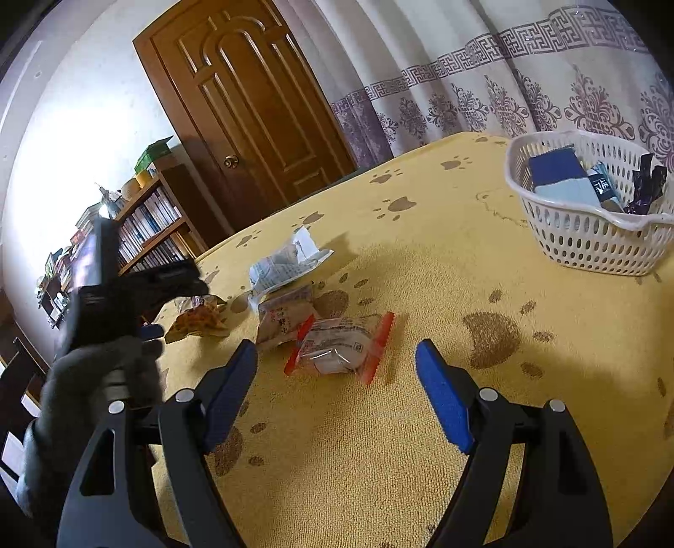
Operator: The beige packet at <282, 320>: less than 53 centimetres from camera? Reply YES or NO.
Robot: YES
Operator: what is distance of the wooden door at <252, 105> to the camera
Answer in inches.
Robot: 42.0 inches
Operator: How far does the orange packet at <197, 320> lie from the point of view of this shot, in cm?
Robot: 26.8 centimetres
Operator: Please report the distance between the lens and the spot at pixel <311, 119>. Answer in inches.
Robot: 44.7 inches
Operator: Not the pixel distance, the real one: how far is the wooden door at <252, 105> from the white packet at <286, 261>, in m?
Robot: 1.211 metres
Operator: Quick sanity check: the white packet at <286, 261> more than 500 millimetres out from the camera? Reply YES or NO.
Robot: NO
